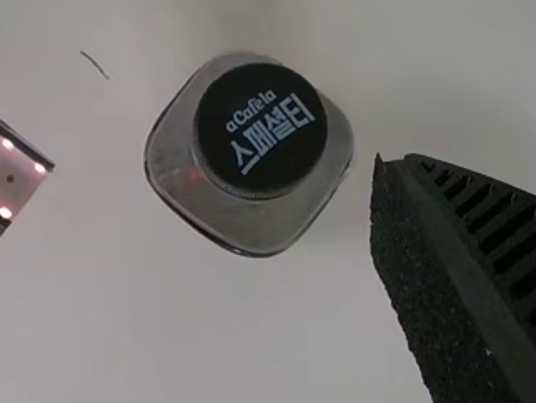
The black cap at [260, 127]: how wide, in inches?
Somewhere near 1.5 in.
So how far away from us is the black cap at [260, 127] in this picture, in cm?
Its depth is about 18.7 cm.
